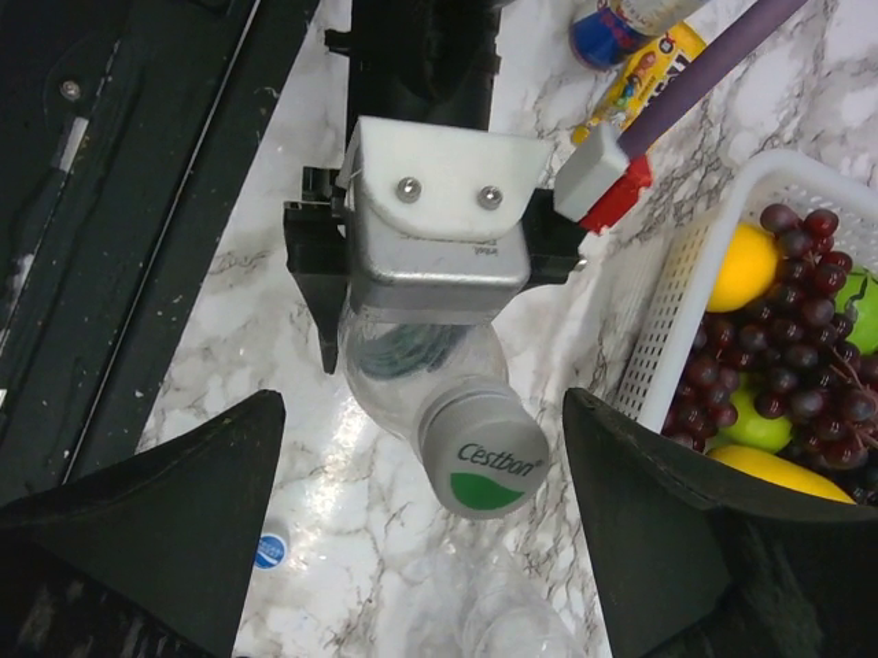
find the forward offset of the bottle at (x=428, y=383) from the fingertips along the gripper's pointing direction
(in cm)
1.0 cm
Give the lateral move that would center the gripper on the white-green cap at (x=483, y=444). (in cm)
1.6 cm to the right
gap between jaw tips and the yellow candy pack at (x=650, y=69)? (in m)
0.379 m
